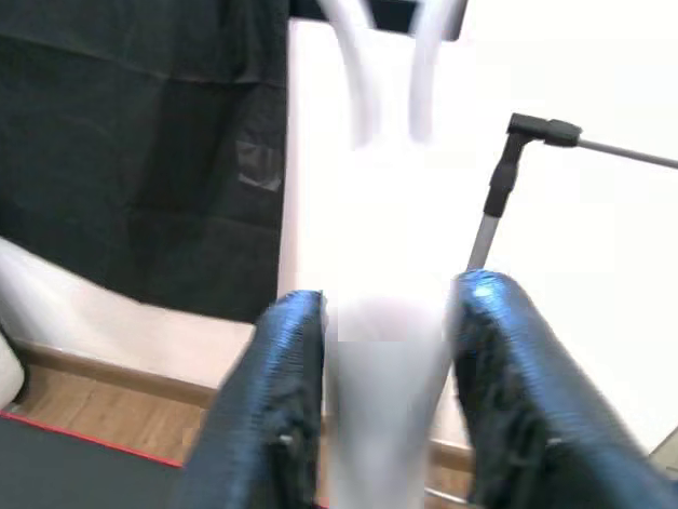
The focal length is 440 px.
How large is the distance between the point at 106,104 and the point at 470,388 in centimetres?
63.6

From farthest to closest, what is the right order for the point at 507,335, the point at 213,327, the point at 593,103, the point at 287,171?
the point at 213,327, the point at 287,171, the point at 593,103, the point at 507,335

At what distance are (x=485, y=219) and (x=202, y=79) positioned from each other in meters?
0.387

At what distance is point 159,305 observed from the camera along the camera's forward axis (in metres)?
0.773

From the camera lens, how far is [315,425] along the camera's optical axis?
0.263 feet

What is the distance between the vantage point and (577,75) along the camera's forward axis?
0.503 m

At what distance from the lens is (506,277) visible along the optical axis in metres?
0.089

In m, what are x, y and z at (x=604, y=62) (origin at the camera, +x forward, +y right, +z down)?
(0.492, 0.298, -0.216)

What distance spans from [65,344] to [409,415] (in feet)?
3.648

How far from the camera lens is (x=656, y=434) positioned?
2.763 feet

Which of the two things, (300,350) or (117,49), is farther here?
(117,49)

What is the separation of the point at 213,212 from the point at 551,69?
48.0cm

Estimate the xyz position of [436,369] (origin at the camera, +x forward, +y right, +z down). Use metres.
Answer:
(0.086, 0.019, 0.022)

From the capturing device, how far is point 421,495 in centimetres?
9.6

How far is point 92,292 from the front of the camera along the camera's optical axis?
2.813 feet

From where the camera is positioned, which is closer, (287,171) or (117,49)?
(117,49)

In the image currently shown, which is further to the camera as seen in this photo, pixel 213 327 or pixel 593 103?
pixel 213 327

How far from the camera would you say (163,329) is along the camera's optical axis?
88.9 cm

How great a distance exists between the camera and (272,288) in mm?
714

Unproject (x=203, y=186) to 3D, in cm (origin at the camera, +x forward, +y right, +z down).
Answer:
(63.1, -19.5, -9.8)

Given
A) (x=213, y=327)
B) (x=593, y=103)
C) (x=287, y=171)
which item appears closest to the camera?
(x=593, y=103)

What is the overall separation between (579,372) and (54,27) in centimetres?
66.3

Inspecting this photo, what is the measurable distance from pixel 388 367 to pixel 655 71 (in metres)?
0.579
